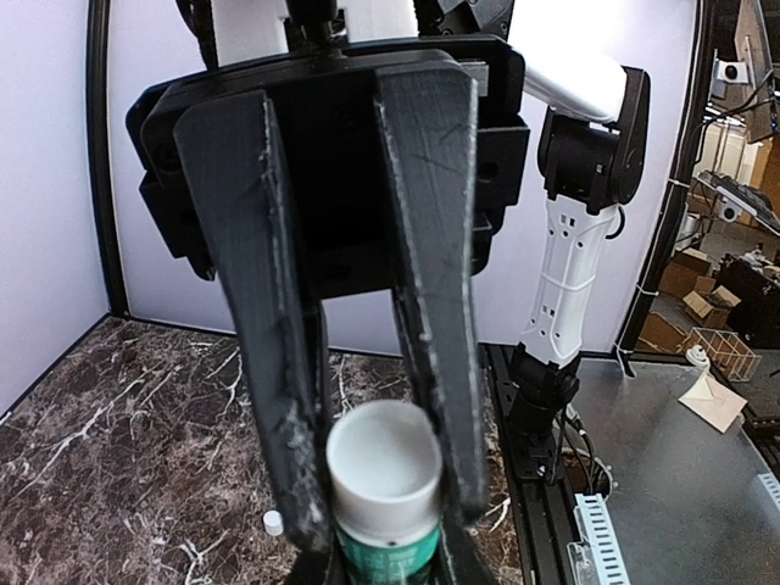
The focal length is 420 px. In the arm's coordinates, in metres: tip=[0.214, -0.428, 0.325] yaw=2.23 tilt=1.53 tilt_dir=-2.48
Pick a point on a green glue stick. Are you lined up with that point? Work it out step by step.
Green glue stick: at (383, 469)
Spot straight below the gripper: (390, 515)
Error right in the image ≈ -0.005 m
Error up in the image ≈ -0.021 m, ignoring height (the point only appears above the landing spot because of the viewpoint)
Image right, in the arm's axes = (cos(yaw), sin(yaw)) = (cos(2.23), sin(2.23)) = (-0.612, 0.790)
Image up, in the arm's axes = (-sin(yaw), cos(yaw)) = (-0.790, -0.612)
Move = error right · image right + error up · image up = -0.005 · (-0.612, 0.790) + (-0.021) · (-0.790, -0.612) = (0.020, 0.009) m
New position = tip + move = (0.214, -0.428) + (0.020, 0.009) = (0.234, -0.419) m
Length of the move = √(0.020² + 0.009²) = 0.022 m
Lined up (within 0.02 m)? 0.022 ≥ 0.02, so no
